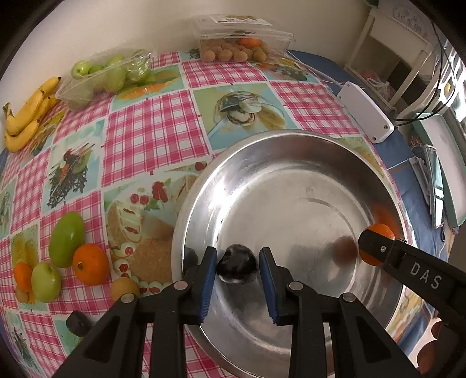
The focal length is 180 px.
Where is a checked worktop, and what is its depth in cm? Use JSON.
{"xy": [151, 128], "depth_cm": 17.9}
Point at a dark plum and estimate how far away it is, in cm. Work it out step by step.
Pixel: (237, 266)
Opposite edges: (233, 284), (241, 244)
Size in pixels = sqrt((241 - 233)**2 + (284 - 244)**2) = 41 px
Actual size ~ 2.7 cm
Depth = focal length * actual size / size in pixels = 180 * 2.7 / 41 = 11.9 cm
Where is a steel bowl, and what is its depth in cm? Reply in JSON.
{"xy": [291, 145], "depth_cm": 16.0}
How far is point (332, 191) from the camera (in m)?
0.173
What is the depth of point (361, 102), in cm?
20.9
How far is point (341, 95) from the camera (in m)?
0.240
